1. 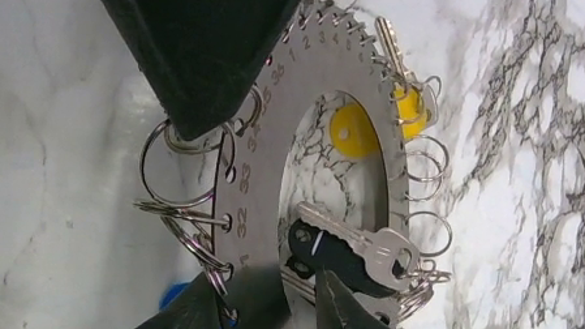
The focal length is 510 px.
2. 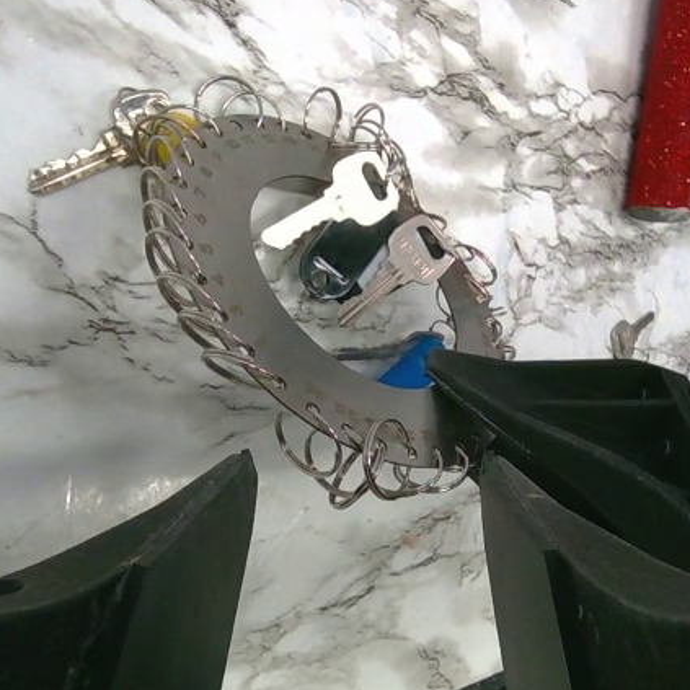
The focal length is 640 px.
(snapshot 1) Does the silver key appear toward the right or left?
right
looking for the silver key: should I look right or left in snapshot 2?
left
